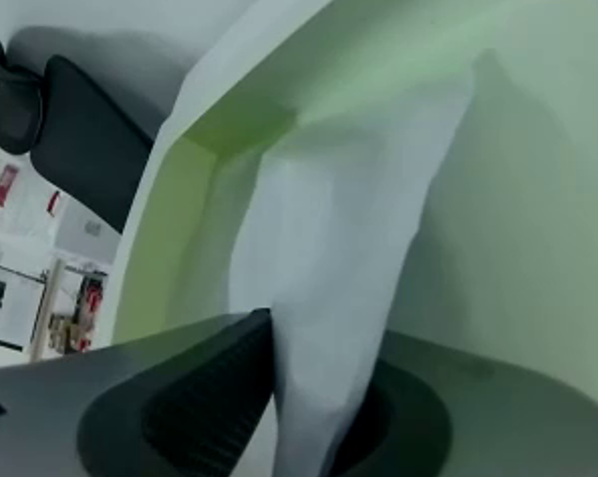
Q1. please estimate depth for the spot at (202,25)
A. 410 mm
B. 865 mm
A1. A

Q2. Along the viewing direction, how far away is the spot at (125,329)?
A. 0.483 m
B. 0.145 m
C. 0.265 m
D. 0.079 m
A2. B

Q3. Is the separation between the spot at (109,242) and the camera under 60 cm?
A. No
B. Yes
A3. A

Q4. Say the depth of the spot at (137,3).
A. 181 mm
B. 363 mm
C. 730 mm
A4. B

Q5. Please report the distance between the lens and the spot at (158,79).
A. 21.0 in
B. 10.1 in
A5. A

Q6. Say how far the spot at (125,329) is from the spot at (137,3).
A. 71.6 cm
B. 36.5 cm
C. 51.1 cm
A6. C

